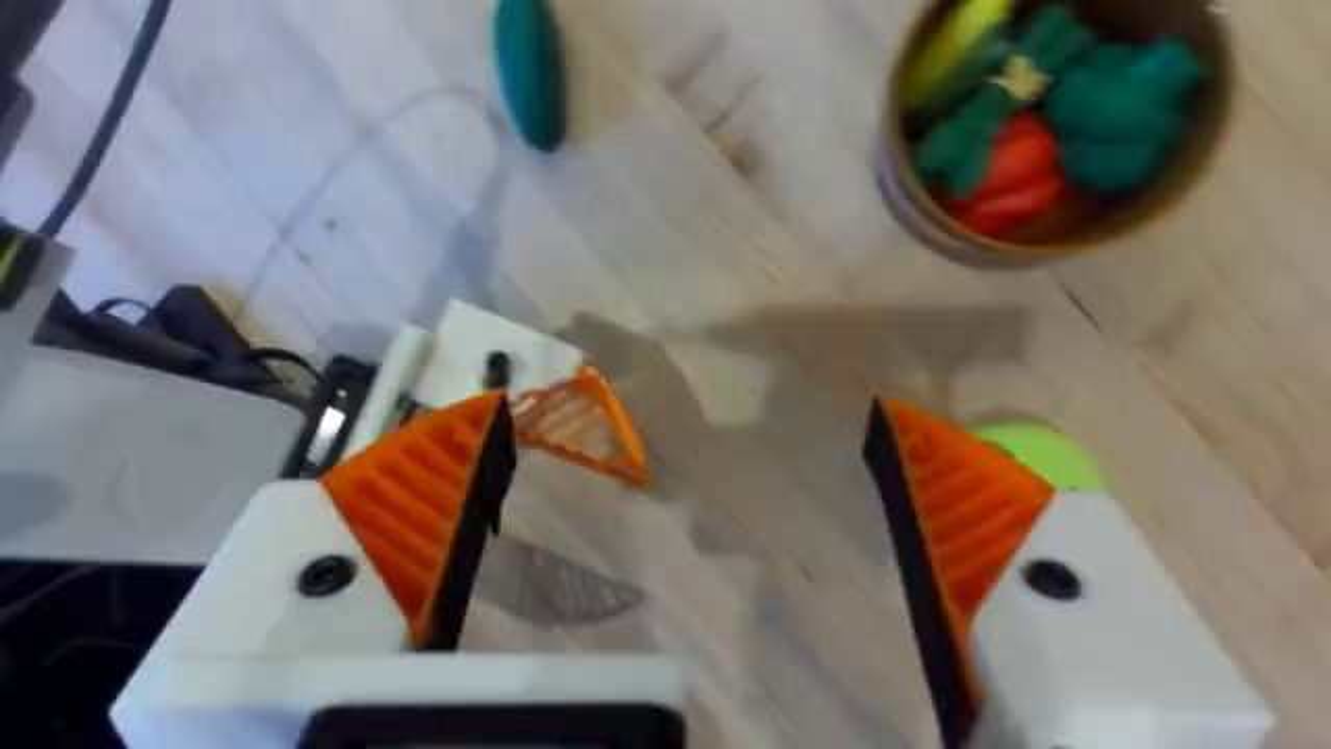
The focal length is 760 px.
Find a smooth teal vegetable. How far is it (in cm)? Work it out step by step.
Position in the image: (529, 50)
Opposite edges: (503, 79), (562, 70)
Apparent size = √((562 − 503)² + (79 − 70)²) = 60 px
Actual size ≈ 3.3 cm
Depth = focal length × actual size / apparent size = 760 × 3.3 / 60 = 41.8 cm
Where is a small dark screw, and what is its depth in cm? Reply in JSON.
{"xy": [329, 573], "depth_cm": 12.4}
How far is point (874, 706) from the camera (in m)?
0.436
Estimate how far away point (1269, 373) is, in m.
0.398
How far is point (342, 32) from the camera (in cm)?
44.8
